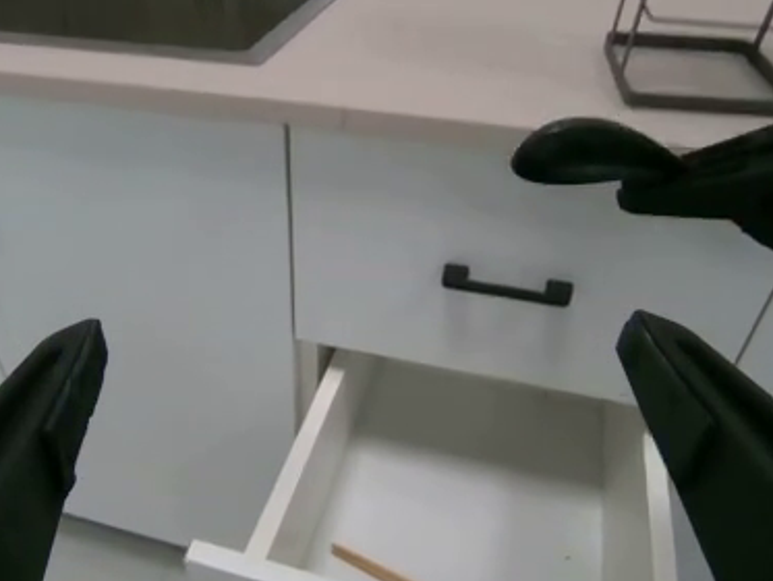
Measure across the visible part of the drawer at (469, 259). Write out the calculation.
Actual size ≈ 37.1 cm
Endpoints: (294, 226), (758, 315)
Size in pixels = √((758 − 294)² + (315 − 226)²) = 472 px
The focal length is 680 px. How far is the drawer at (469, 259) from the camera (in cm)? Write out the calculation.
Distance from the camera = focal length × actual size / size in pixels = 680 × 37.1 / 472 = 53.4 cm
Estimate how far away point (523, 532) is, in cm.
70.7
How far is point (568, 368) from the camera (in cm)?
59.5
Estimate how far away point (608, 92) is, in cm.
51.5
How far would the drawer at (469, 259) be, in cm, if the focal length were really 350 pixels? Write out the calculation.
Distance from the camera = focal length × actual size / size in pixels = 350 × 37.1 / 472 = 27.5 cm
